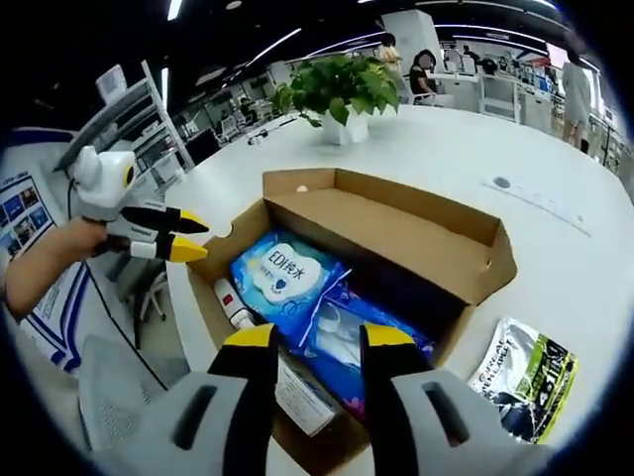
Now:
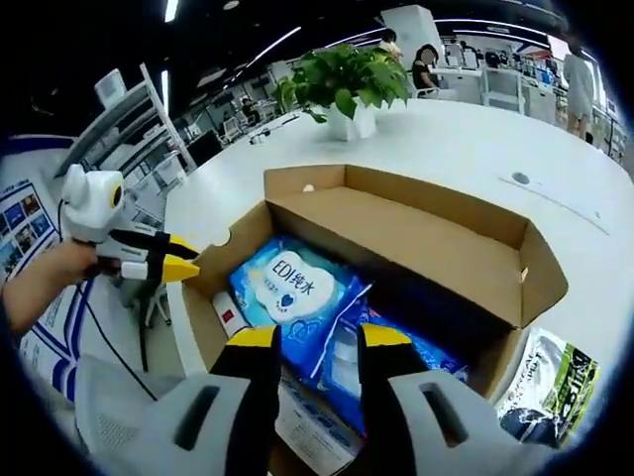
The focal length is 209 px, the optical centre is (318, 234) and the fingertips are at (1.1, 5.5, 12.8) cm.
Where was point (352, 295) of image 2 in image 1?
[335, 278]
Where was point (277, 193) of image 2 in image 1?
[274, 193]
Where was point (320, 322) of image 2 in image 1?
[308, 302]
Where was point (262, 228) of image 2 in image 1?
[260, 223]
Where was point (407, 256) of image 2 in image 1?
[385, 248]
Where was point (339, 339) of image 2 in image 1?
[323, 314]
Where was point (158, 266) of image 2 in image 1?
[168, 245]
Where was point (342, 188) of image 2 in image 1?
[332, 190]
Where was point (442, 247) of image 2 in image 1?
[414, 241]
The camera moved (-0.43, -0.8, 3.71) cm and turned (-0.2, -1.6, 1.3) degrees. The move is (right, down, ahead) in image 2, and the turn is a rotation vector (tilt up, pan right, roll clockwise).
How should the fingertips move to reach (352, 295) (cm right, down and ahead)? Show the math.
Match in image 1: (335, 278)
Lens distortion: too large to triangulate
Depth ≈ 16.1 cm
Right of the camera ≈ 2.8 cm
Down from the camera ≈ 4.9 cm
From the fingertips = (right, down, depth) − fingertips = (2.8, 4.9, 16.1) − (1.1, 5.5, 12.8) = (1.7, -0.6, 3.3) cm
Between the fingers? no
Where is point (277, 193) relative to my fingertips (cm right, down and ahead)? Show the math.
Match in image 1: (274, 193)
Lens distortion: small
Corrected for the turn = (274, 193) rotated by (0.2, 1.6, -1.3) degrees = (279, 193)
Shift in x = 279 − 277 = 2 px, too small to triangulate
Depth ≈ 27.6 cm
Right of the camera = (x − centre x) × depth ÷ focal length = (277 − 318) × 27.6 ÷ 209 = -5.4 cm
Down from the camera = (y − centre y) × depth ÷ focal length = (193 − 234) × 27.6 ÷ 209 = -5.4 cm
From the fingertips = (right, down, depth) − fingertips = (-5.4, -5.4, 27.6) − (1.1, 5.5, 12.8) = (-6.5, -10.9, 14.8) cm
Between the fingers? no
